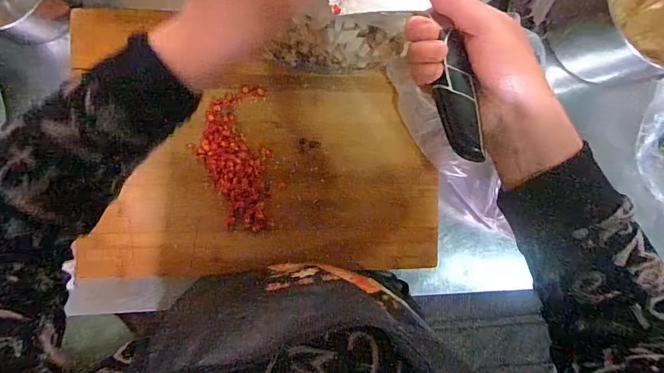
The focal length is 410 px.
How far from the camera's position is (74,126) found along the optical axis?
0.752 ft

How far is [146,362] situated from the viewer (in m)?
0.242

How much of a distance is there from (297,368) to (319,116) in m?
0.325

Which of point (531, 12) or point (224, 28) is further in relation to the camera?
point (531, 12)

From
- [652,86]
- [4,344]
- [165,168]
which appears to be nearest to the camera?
[4,344]

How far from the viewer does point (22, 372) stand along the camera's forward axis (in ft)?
0.671

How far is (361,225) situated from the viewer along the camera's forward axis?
522mm

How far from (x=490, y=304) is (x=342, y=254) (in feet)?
0.643

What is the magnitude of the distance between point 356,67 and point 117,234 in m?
0.333

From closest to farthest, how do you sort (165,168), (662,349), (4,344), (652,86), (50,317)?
(4,344), (50,317), (662,349), (165,168), (652,86)

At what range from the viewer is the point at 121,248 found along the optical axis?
1.584ft

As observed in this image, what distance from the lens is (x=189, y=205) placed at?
1.609ft

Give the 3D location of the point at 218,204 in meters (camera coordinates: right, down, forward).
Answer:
(-0.137, 0.022, 0.492)

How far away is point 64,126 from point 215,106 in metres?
0.268

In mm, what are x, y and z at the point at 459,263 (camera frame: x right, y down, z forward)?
(174, 105, 565)

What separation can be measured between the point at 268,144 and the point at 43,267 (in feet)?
0.982

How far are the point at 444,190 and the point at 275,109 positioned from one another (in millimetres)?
255

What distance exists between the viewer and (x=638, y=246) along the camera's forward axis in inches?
11.06

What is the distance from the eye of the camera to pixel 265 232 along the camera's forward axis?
0.502 metres

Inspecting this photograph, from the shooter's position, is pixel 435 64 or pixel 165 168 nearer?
pixel 435 64

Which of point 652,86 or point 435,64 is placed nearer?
point 435,64

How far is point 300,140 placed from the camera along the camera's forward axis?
513 mm

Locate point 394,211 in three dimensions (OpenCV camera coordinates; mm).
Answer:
(78, 31, 522)
